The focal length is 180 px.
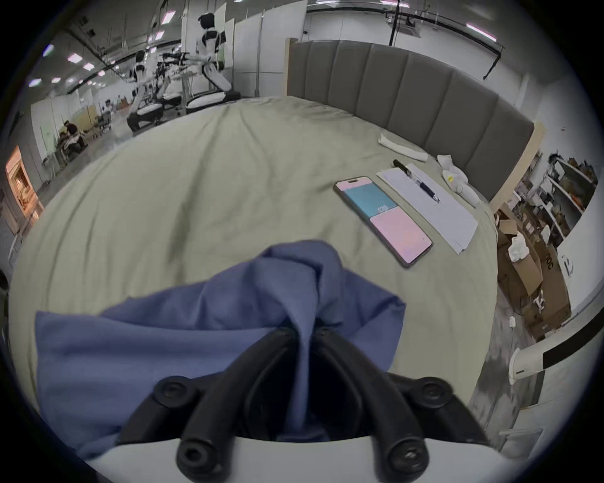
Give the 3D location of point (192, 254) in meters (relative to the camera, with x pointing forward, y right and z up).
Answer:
(0.169, -0.119, -0.013)

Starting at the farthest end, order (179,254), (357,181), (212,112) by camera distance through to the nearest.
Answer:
(212,112), (357,181), (179,254)

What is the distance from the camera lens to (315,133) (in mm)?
410

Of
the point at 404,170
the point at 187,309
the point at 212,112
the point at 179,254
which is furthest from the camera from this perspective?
the point at 212,112

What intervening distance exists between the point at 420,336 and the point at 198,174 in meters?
0.38

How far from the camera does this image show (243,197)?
9.11 inches

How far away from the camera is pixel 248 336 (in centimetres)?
10.9

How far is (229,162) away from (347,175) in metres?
0.21

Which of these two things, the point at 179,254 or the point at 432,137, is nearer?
the point at 179,254

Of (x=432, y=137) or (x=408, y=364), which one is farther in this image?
(x=432, y=137)

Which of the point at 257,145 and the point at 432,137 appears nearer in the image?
the point at 257,145

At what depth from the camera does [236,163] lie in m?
0.28

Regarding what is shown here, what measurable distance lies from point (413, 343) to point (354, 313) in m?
0.08

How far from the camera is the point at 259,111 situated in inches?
20.84

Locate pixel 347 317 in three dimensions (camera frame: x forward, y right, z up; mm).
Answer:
(130, 36, -59)

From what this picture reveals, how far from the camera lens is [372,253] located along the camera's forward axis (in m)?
0.20

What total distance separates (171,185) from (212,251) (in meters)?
0.17

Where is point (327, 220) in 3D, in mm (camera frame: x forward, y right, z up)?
(223, 31, 28)

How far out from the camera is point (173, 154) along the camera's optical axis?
305mm

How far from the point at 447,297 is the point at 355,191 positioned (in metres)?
0.20

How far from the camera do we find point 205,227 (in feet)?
0.63

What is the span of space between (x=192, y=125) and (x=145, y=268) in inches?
21.30

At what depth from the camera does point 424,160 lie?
1.332 feet
